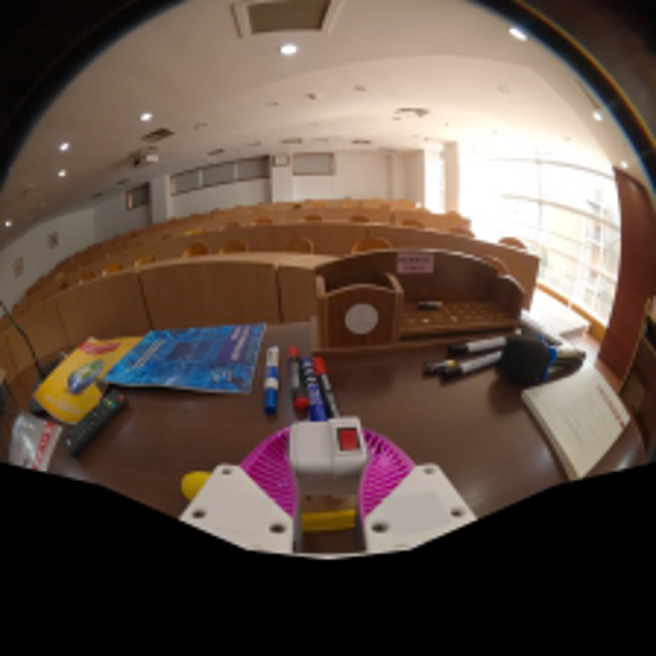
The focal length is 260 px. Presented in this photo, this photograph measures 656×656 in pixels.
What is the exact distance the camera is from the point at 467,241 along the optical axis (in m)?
1.974

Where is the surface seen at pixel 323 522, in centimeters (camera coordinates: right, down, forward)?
(-0.4, 15.1, 15.5)

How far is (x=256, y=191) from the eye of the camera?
19.231ft

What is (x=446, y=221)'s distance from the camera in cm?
315.9

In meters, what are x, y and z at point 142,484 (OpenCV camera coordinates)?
(-0.202, 0.171, 0.175)

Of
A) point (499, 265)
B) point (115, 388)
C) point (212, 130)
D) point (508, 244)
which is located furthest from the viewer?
point (212, 130)

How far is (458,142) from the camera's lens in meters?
3.506

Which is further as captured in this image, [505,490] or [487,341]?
[487,341]

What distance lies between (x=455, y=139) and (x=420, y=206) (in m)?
1.735

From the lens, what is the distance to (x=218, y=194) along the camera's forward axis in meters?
5.704

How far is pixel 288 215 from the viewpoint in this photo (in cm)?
379.4

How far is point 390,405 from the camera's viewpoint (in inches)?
11.82

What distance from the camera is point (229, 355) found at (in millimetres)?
400

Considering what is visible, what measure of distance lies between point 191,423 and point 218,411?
0.129ft

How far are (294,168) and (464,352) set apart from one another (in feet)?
22.356

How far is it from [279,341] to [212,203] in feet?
22.893

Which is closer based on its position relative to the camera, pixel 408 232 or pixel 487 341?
pixel 487 341

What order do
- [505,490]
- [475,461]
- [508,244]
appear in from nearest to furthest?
[505,490]
[475,461]
[508,244]

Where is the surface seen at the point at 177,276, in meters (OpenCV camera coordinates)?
(-1.384, -0.461, 2.020)

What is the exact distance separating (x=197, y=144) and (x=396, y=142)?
4044mm

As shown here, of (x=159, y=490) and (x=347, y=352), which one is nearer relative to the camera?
(x=159, y=490)

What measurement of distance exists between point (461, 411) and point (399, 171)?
7.312 meters

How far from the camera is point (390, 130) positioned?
345.5 centimetres
